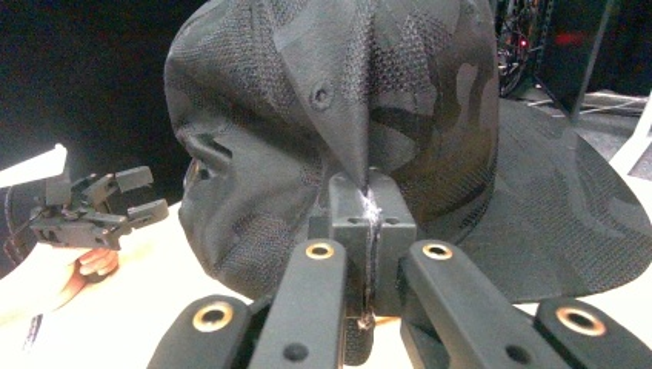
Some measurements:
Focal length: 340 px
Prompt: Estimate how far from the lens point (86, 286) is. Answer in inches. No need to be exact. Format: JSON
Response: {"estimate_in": 16}

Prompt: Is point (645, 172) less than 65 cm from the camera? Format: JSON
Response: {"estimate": false}

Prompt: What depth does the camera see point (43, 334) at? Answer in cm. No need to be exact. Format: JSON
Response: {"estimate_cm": 36}

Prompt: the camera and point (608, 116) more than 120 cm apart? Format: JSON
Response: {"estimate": true}

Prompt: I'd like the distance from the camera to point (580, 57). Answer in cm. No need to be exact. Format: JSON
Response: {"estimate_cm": 140}

